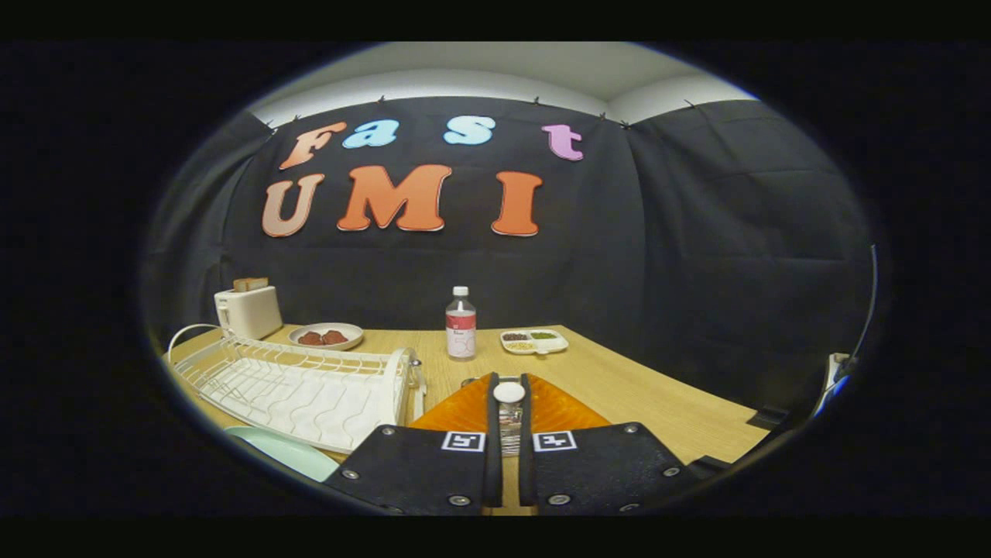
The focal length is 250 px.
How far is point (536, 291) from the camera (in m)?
0.812
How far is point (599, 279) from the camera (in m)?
0.855
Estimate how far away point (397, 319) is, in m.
0.727
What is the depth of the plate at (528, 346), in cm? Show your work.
Real size: about 16.2 cm
Edges: (501, 341), (567, 341)
Apparent size = 567 - 501 = 66 px
Depth = focal length * real size / apparent size = 250 * 16.2 / 66 = 61.4 cm
